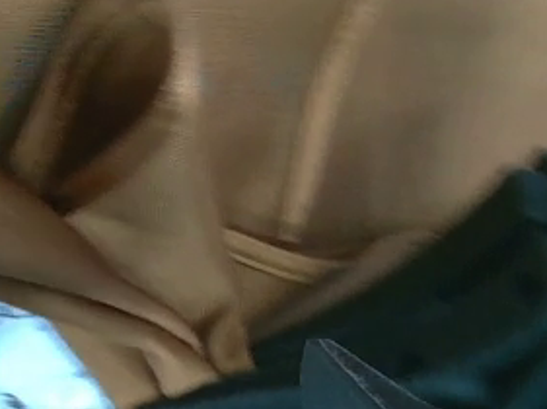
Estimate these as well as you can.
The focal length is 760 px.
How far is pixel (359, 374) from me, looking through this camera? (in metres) Maybe 0.12 metres.
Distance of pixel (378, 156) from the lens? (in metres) Somewhere near 0.25 metres.
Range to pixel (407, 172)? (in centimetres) The camera is 26 centimetres from pixel (407, 172).
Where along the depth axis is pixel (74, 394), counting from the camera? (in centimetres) Maybe 21 centimetres.
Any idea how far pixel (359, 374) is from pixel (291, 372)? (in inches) Just about 3 inches.
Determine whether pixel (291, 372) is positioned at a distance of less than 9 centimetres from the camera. No.
